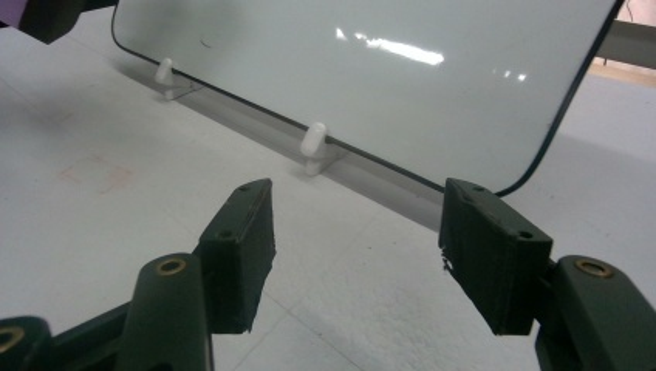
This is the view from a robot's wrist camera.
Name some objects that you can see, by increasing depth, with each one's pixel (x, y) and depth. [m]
- white glass board: [433, 91]; 0.187 m
- white plastic peg: [319, 155]; 0.219 m
- white plastic peg: [175, 85]; 0.301 m

